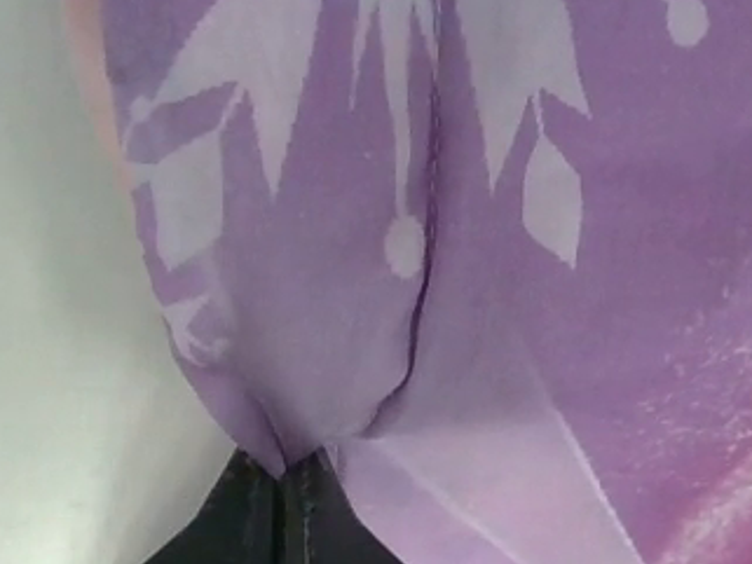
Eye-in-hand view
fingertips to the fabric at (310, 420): 10 millimeters.
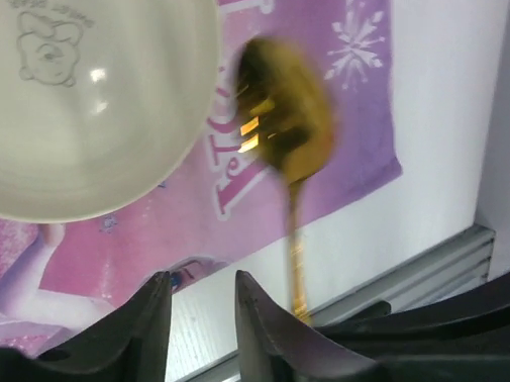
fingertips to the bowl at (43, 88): 158 millimeters.
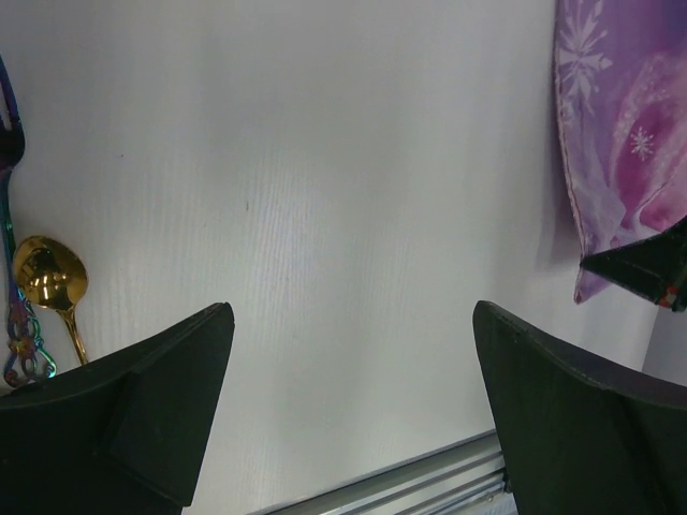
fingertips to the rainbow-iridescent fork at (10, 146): 216 millimeters.
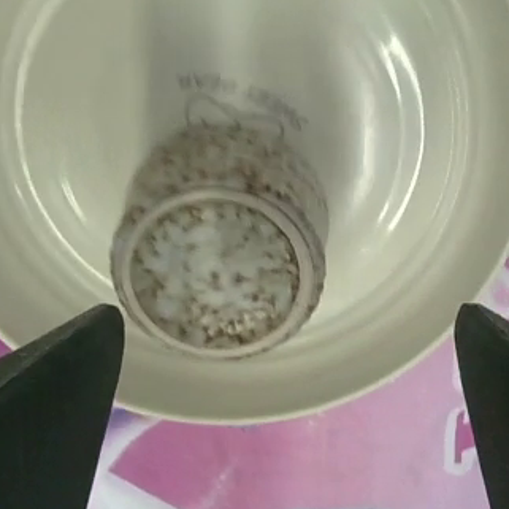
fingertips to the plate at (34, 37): 123 millimeters.
